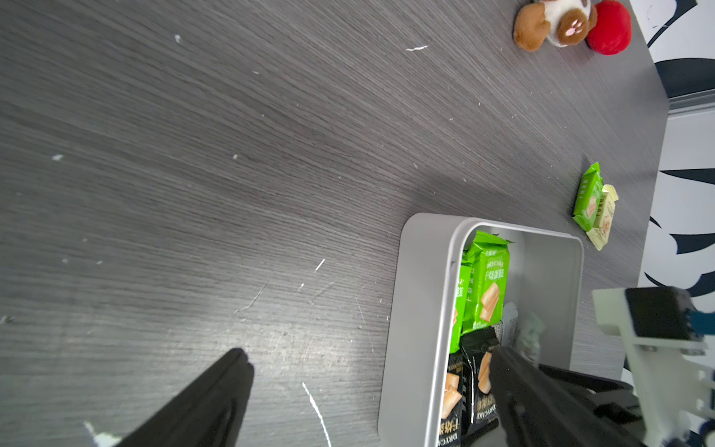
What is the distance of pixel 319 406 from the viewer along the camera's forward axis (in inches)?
7.24

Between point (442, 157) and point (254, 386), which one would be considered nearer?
point (254, 386)

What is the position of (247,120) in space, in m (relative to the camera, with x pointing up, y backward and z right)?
(0.055, -0.147, -0.063)

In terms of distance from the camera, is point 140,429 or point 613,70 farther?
point 613,70

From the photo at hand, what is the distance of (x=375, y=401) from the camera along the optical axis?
0.208 meters

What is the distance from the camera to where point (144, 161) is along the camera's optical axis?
12.7 centimetres

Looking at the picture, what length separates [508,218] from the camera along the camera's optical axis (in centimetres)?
28.1

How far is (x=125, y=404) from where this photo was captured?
13.1 centimetres

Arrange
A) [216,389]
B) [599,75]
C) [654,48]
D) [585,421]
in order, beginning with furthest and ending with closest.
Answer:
[654,48], [599,75], [216,389], [585,421]

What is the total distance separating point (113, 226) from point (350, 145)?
0.442 feet

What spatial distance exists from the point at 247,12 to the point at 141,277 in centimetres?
14.4

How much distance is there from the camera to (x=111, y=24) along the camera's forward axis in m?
0.117

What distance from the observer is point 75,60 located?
113 millimetres

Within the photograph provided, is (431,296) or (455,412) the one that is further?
(455,412)

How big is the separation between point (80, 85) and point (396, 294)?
0.687ft

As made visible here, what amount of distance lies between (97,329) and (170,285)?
32mm

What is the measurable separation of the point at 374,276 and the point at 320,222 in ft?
0.193

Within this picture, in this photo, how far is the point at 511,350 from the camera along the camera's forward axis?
9.0 cm

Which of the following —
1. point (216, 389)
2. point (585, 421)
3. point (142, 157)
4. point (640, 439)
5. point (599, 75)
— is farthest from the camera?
point (599, 75)

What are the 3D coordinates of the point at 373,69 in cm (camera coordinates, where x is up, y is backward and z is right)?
(10.4, -18.4, 1.2)

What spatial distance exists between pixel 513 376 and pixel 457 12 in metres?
0.261

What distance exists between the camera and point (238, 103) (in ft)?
0.474

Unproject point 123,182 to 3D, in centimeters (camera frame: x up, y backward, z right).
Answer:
(1.8, -12.4, -11.1)
